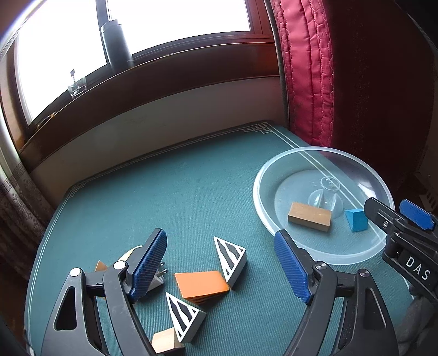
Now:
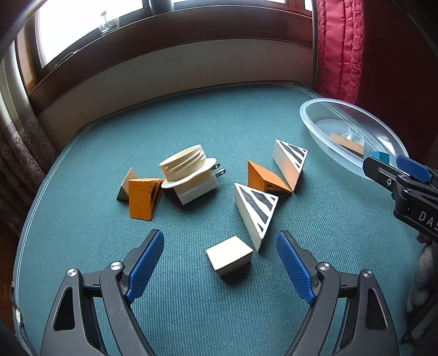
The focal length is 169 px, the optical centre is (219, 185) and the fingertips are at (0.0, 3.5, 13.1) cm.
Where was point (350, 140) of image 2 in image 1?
[317, 205]
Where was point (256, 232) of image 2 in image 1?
[177, 336]
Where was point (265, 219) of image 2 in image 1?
[184, 327]
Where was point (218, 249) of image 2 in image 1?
[161, 336]
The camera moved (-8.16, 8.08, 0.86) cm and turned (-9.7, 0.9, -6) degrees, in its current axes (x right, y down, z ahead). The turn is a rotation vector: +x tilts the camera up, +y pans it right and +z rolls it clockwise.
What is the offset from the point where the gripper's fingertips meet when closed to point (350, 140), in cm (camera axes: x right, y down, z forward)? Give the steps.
Match in image 1: (317, 205)
Lens distortion: too large to triangulate
Depth ≈ 20.1 cm
Right of the camera ≈ 21.0 cm
Down from the camera ≈ -7.1 cm
From the fingertips = (right, down, depth) - fingertips = (21.0, -7.1, 20.1) - (0.0, 3.5, 13.1) = (21.0, -10.6, 7.0) cm
Would closing now pinch that exact spot? no
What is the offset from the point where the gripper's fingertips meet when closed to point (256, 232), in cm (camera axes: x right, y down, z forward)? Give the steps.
Match in image 1: (177, 336)
Lens distortion: too large to triangulate
Depth ≈ 12.0 cm
Right of the camera ≈ 2.8 cm
Down from the camera ≈ 3.5 cm
From the fingertips = (right, down, depth) - fingertips = (2.8, 3.5, 12.0) - (0.0, 3.5, 13.1) = (2.8, 0.0, -1.1) cm
Would closing now pinch that exact spot? maybe
